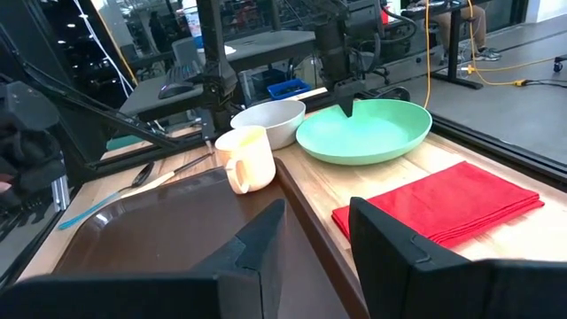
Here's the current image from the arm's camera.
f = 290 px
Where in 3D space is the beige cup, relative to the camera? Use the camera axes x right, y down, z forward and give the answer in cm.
[-5.7, 0.3, 45.3]

